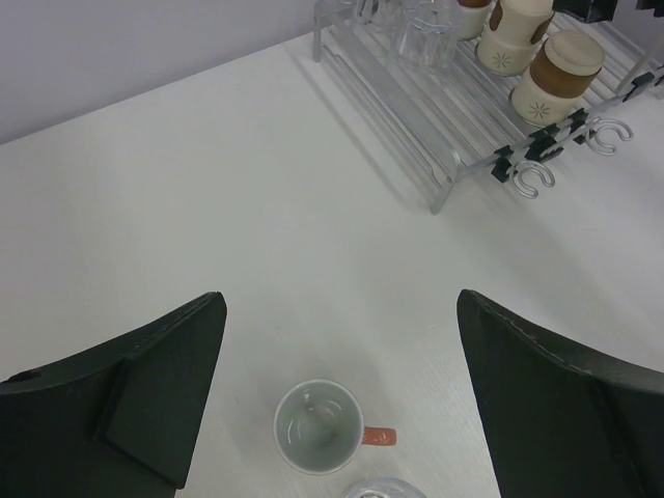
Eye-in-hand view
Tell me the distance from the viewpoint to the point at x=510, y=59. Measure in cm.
Looks like 51.1 cm.
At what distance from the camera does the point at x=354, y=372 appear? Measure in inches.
I'd estimate 15.9 in.
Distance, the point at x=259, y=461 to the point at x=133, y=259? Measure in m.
Somewhere around 0.251 m.
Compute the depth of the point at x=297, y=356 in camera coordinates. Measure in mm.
409 mm, roughly.
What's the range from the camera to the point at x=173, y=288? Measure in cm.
Maybe 43.3 cm.
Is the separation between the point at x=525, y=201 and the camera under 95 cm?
yes
